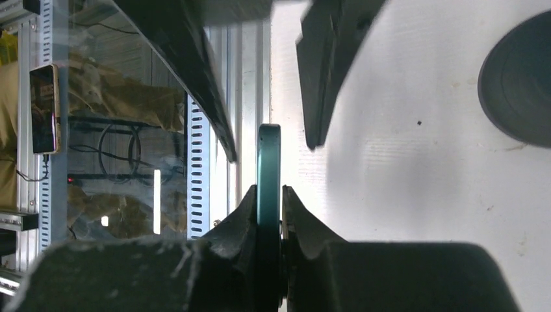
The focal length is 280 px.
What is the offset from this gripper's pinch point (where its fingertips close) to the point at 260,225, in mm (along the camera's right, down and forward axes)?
(-4, 4, -56)

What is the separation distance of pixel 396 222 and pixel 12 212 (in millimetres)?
705

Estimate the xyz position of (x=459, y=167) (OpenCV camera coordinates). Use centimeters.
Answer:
(16.8, 0.8, 25.5)

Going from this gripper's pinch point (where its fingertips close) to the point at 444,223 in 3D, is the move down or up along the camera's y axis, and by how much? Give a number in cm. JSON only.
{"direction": "down", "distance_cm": 4.3}

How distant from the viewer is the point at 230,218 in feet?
0.323

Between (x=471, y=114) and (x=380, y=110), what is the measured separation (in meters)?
0.078

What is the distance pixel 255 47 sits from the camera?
34.8 centimetres

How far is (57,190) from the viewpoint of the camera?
1.751 ft

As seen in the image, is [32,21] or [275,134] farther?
[32,21]

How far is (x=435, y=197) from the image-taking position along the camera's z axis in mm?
263

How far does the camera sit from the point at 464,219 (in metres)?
0.253

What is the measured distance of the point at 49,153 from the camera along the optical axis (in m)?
0.520

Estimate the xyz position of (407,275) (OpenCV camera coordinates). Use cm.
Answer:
(1.5, 1.3, 3.2)

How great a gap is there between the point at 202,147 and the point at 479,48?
1.055 feet

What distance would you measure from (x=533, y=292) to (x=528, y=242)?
0.136 ft

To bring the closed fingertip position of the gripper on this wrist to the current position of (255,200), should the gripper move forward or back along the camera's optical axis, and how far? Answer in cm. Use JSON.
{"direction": "back", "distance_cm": 3.5}

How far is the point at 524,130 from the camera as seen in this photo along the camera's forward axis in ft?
0.744

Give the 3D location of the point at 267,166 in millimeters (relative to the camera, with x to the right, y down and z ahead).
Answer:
(-3, 3, 95)

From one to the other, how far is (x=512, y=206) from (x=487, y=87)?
0.104m

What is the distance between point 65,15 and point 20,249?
0.478m

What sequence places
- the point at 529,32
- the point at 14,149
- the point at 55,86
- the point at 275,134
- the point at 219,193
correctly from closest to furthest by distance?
the point at 275,134
the point at 529,32
the point at 219,193
the point at 55,86
the point at 14,149

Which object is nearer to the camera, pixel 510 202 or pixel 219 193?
pixel 510 202

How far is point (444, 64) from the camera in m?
0.261

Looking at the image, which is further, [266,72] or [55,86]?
[55,86]

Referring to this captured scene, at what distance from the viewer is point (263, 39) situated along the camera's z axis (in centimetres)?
34.2

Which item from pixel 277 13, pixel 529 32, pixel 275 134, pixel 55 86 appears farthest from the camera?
pixel 55 86

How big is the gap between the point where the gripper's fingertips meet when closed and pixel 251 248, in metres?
0.071
